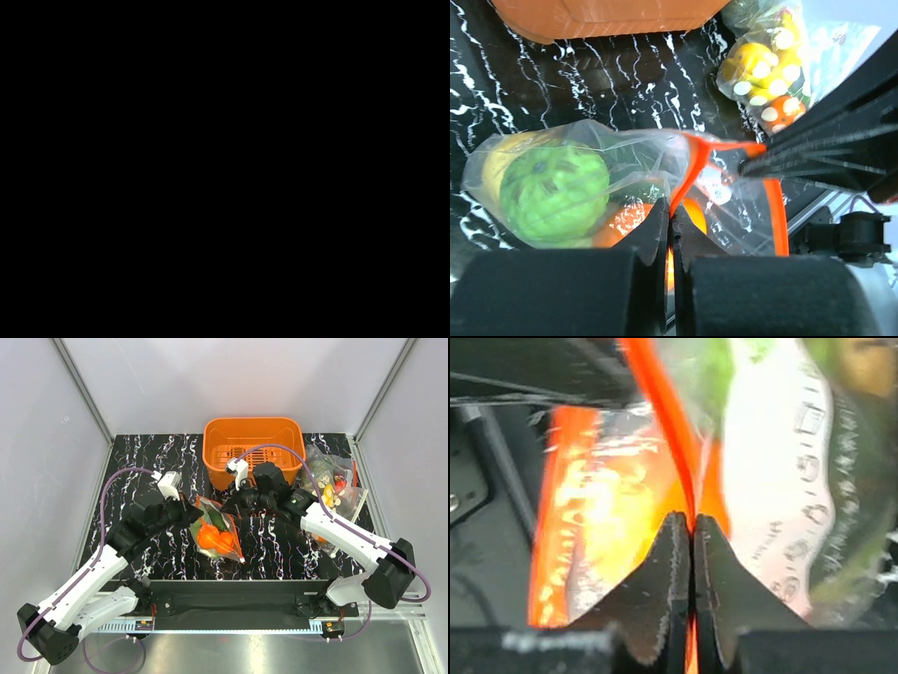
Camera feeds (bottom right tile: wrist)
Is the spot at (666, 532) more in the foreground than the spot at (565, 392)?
Yes.
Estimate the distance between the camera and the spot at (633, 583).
10.0 centimeters.
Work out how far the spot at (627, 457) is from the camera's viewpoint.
16.7 centimeters.
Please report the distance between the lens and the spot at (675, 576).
10.3 centimeters.
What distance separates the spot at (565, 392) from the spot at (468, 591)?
33.0 centimeters.
